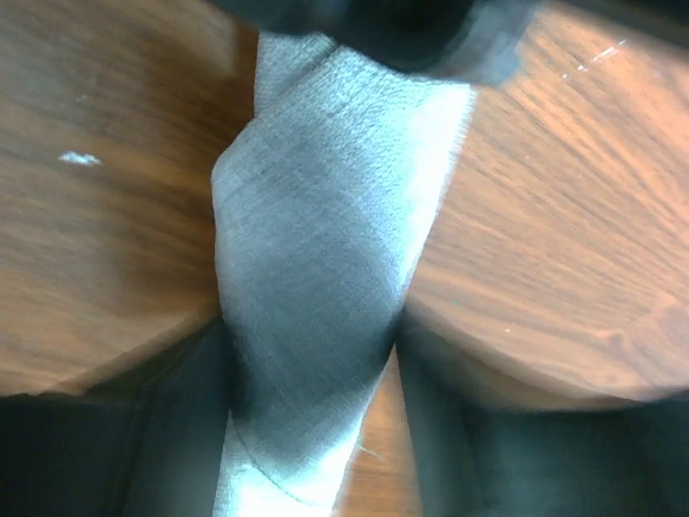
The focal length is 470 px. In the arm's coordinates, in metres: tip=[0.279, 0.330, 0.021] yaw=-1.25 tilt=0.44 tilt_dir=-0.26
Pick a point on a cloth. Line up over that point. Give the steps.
Cloth: at (328, 187)
Where the gripper would land: (316, 296)
Offset right in the image: about -0.003 m
Offset up in the image: about 0.047 m
Image right, in the arm's axes = (cos(yaw), sin(yaw)) = (cos(-1.25), sin(-1.25)) = (0.315, -0.949)
Image up, in the arm's axes = (-sin(yaw), cos(yaw)) = (0.949, 0.315)
Move = offset right * image right + offset up * image up = -0.003 * (0.315, -0.949) + 0.047 * (0.949, 0.315) = (0.044, 0.018) m
Goal = tip + move = (0.279, 0.330) + (0.044, 0.018) = (0.323, 0.348) m
Length of the move = sqrt(0.044^2 + 0.018^2) = 0.048 m
Lined up before the move (within 0.02 m)? 0.048 >= 0.02, so no
